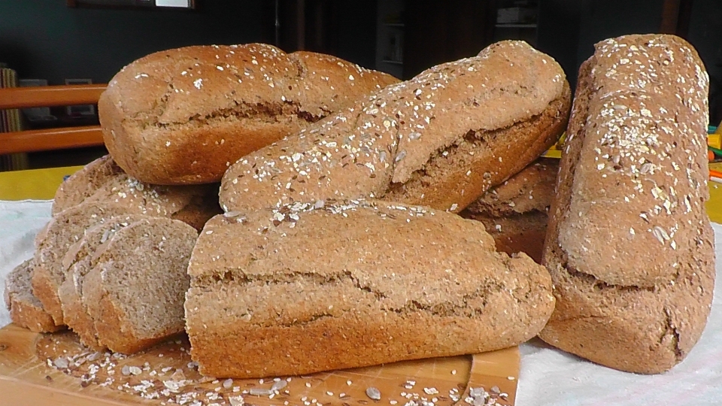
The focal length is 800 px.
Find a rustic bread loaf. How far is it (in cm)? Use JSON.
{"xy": [353, 288], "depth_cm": 48.1}
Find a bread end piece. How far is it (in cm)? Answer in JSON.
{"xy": [26, 301], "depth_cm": 51.9}
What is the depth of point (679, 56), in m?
0.630
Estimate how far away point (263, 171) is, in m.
0.544
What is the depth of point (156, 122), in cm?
58.1
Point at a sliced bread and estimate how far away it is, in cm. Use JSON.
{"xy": [140, 283], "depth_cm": 50.1}
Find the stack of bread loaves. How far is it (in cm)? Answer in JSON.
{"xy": [384, 209], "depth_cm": 51.8}
